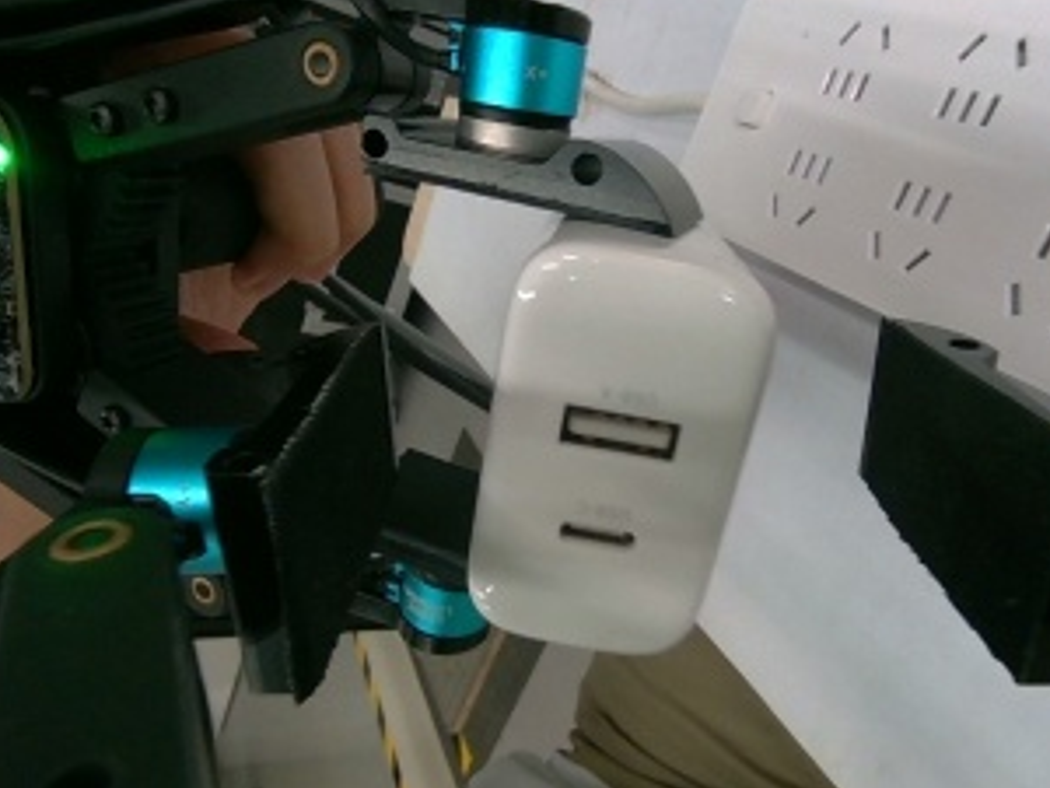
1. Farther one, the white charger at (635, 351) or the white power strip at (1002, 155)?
I think the white power strip.
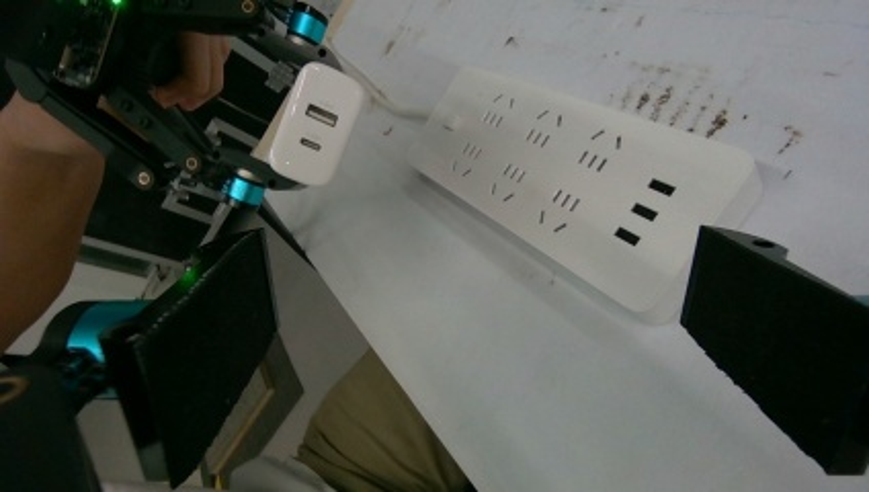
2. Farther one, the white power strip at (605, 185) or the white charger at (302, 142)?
I think the white power strip.
